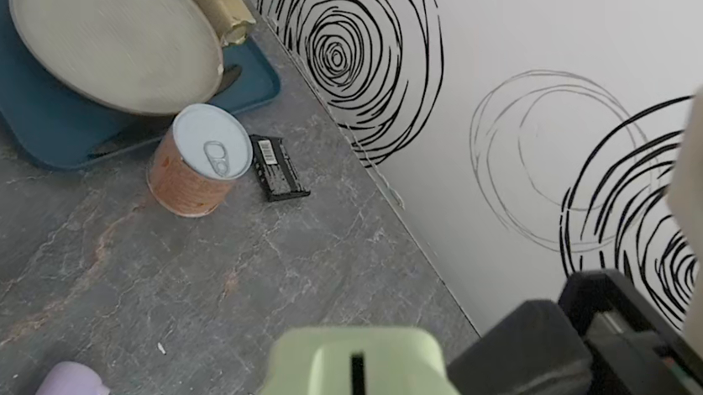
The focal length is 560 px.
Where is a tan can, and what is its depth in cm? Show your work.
Location: (203, 155)
Edges: (162, 139), (234, 182)
Apparent size = √((234 − 162)² + (182 − 139)²) = 84 px
Actual size ≈ 6.9 cm
Depth = focal length × actual size ÷ apparent size = 560 × 6.9 ÷ 84 = 46.0 cm
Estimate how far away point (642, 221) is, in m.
0.597
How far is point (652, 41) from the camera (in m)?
0.555
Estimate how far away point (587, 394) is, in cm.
12.7
